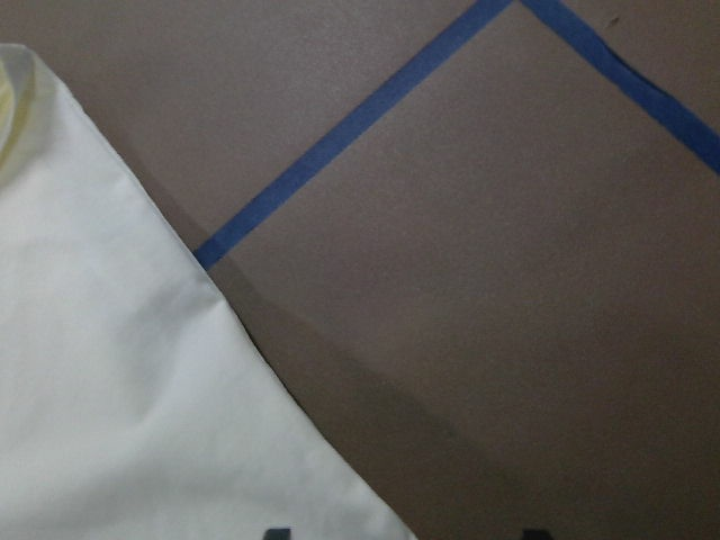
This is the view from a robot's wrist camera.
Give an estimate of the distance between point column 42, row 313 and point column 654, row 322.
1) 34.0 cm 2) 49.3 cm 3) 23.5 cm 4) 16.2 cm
3
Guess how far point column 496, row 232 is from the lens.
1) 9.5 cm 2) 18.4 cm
2
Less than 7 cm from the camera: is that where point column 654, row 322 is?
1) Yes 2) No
2
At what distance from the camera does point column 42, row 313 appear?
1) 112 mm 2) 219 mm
2
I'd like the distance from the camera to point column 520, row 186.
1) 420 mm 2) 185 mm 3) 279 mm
2
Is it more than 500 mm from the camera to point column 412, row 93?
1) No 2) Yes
1
